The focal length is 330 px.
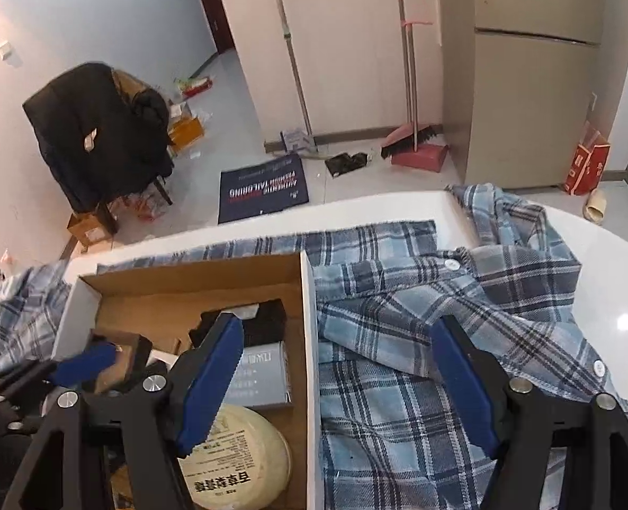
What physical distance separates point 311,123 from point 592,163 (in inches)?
53.74

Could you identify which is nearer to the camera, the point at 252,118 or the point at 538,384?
the point at 538,384

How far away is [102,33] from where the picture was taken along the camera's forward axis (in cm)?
163.2

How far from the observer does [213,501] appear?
13.6 cm

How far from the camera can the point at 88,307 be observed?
268 mm

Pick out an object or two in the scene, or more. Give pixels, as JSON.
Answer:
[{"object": "charger", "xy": [158, 359]}]

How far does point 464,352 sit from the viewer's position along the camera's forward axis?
86 millimetres

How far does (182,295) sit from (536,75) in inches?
46.48

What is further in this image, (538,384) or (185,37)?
(185,37)

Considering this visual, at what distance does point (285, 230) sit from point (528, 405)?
27.5 centimetres

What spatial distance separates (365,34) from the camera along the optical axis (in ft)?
3.76

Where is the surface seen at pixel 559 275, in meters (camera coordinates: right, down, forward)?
(0.177, 0.018, 0.187)

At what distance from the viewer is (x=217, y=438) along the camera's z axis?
0.16 meters

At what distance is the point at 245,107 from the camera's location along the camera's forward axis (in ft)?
7.17

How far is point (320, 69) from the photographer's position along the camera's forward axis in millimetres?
1302

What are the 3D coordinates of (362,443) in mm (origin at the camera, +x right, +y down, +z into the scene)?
(28, 119, 179)

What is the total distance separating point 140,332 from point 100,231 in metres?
1.64

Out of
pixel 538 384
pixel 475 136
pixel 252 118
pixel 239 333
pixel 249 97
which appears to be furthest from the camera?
pixel 249 97
